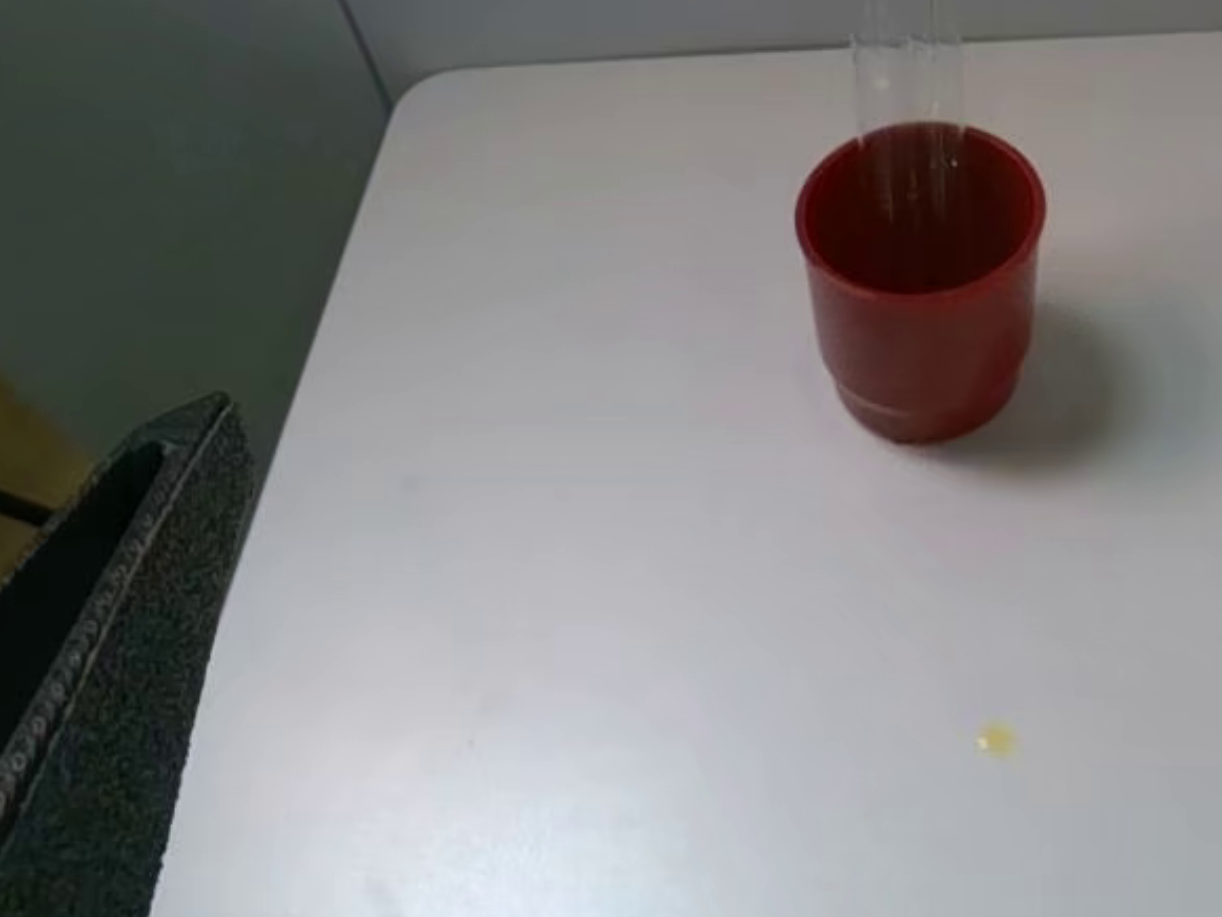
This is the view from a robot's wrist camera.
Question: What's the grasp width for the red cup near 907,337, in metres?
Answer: Approximately 0.073 m.

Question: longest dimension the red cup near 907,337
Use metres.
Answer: Approximately 0.112 m.

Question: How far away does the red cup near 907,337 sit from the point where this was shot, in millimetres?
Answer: Approximately 448 mm.

